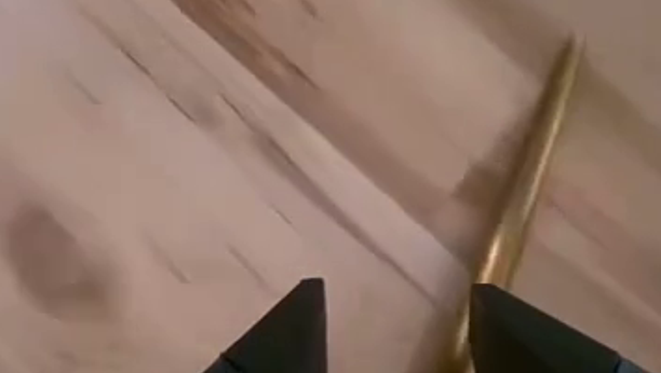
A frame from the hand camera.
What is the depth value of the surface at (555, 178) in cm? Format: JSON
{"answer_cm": 13.6}

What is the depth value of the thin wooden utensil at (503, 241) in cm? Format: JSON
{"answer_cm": 13.4}

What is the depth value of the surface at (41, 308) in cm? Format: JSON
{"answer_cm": 14.3}

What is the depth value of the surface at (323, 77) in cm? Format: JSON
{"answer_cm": 14.6}

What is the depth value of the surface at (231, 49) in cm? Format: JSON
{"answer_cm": 15.1}

